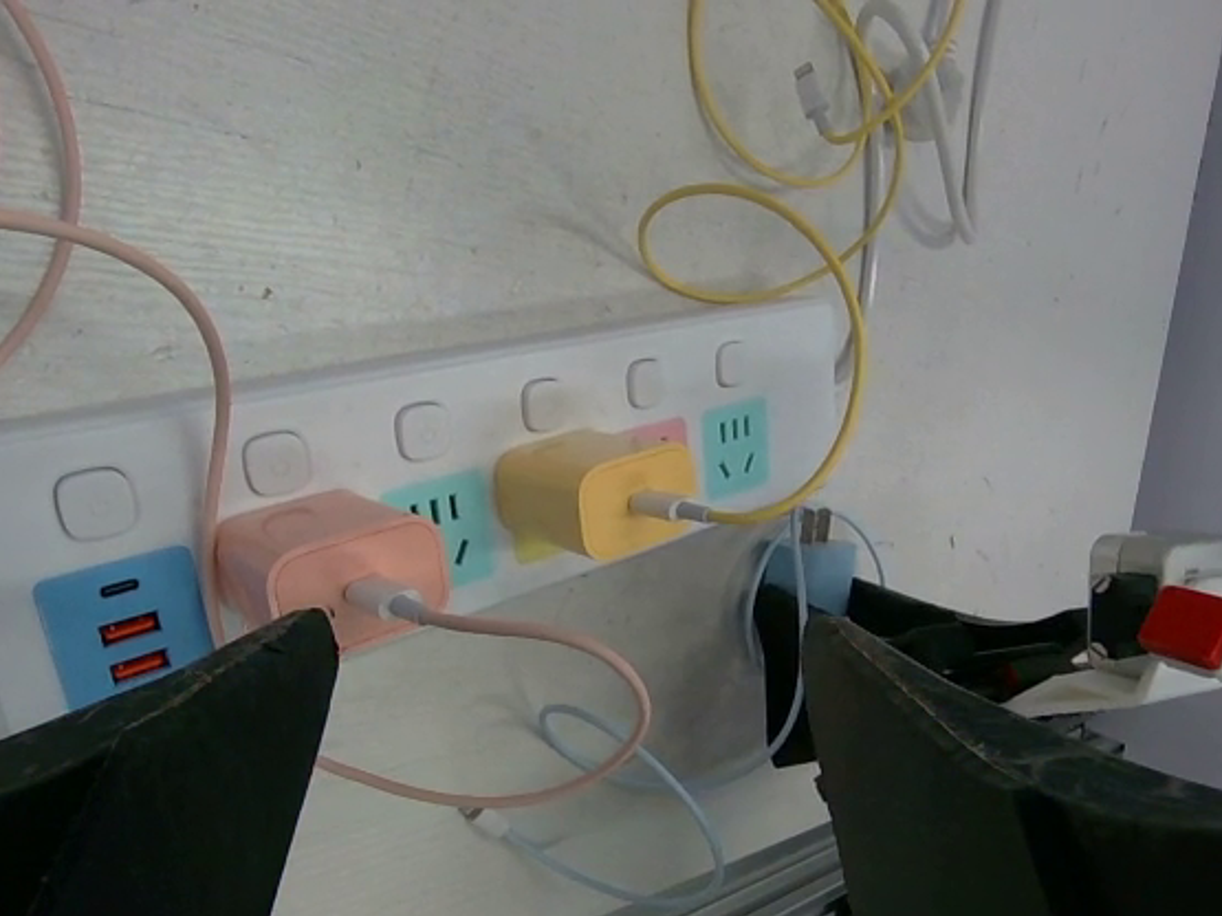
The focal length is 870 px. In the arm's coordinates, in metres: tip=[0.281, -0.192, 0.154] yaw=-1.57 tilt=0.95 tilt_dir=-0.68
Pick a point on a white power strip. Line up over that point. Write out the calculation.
White power strip: pixel (62, 516)
Going straight down, the gripper lands at: (398, 572)
Offset right in the picture ≈ -0.057 m
Offset up in the picture ≈ 0.013 m
Picture right, in the arm's axes = (cos(yaw), sin(yaw)) = (cos(-1.57), sin(-1.57)) = (0.001, -1.000)
Picture up, in the arm's axes = (-sin(yaw), cos(yaw)) = (1.000, 0.001)
Move = offset right × picture right + offset up × picture up = -0.057 × (0.001, -1.000) + 0.013 × (1.000, 0.001) = (0.013, 0.057) m
Target = tip + move = (0.281, -0.192) + (0.013, 0.057) = (0.294, -0.135) m
Length of the move = √(0.013² + 0.057²) = 0.058 m
Lined up already (within 0.02 m)? 0.058 ≥ 0.02, so no
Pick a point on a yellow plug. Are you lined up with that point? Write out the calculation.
Yellow plug: pixel (564, 489)
Going straight down, the gripper lands at: (398, 572)
Offset right in the picture ≈ 0.055 m
Offset up in the picture ≈ 0.013 m
Picture right, in the arm's axes = (cos(yaw), sin(yaw)) = (cos(-1.57), sin(-1.57)) = (0.001, -1.000)
Picture up, in the arm's axes = (-sin(yaw), cos(yaw)) = (1.000, 0.001)
Move = offset right × picture right + offset up × picture up = 0.055 × (0.001, -1.000) + 0.013 × (1.000, 0.001) = (0.013, -0.055) m
Target = tip + move = (0.281, -0.192) + (0.013, -0.055) = (0.294, -0.247) m
Length of the move = √(0.013² + (-0.055)²) = 0.057 m
Lined up (within 0.02 m)? 0.057 ≥ 0.02, so no
